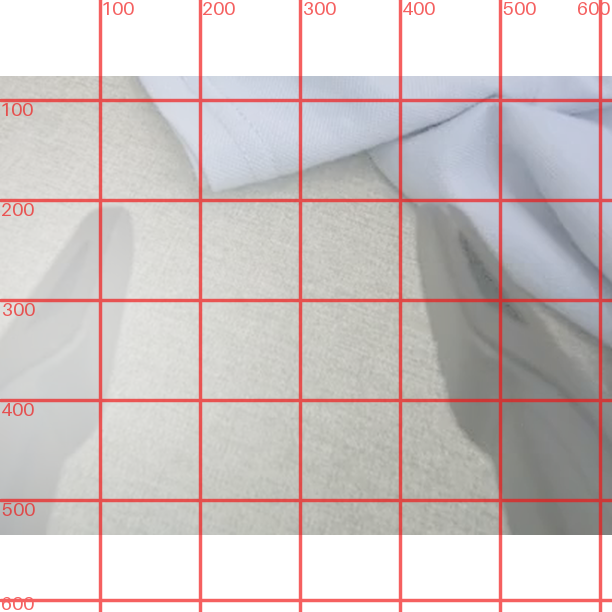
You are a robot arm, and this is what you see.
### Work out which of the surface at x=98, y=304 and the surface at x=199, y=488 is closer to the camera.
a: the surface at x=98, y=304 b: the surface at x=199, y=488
a

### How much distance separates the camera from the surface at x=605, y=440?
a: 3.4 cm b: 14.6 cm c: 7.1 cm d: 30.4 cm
c

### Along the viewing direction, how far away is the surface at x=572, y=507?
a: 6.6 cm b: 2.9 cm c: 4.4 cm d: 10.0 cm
a

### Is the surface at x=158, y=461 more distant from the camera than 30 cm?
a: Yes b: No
b

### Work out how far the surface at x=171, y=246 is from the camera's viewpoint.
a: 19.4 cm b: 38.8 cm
a

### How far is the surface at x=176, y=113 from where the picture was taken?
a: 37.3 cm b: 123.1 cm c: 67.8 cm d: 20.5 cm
d

